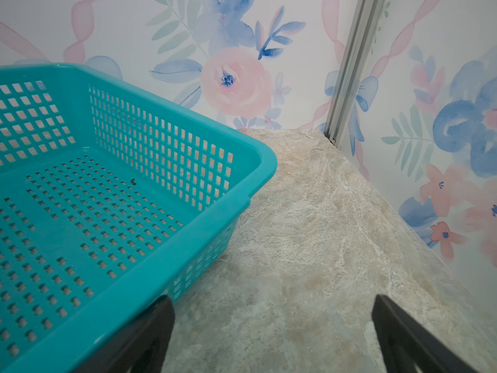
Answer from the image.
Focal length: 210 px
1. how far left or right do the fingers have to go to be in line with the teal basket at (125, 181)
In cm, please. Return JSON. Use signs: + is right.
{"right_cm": -20.2}
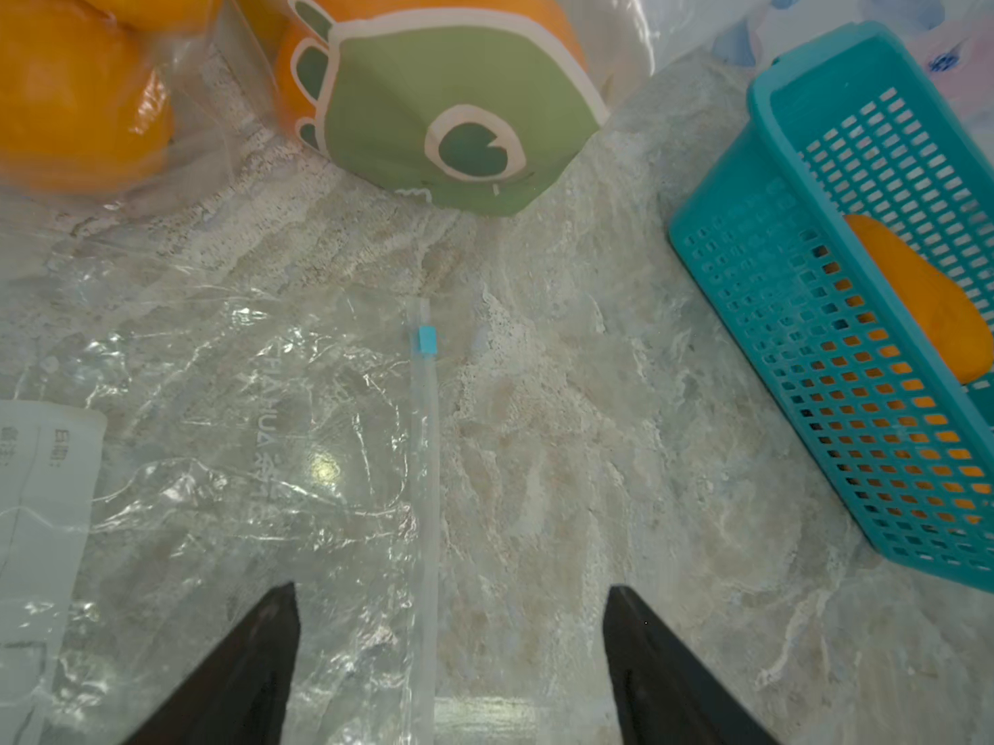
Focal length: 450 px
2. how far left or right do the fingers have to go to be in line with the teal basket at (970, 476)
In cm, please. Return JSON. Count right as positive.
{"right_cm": 28.3}
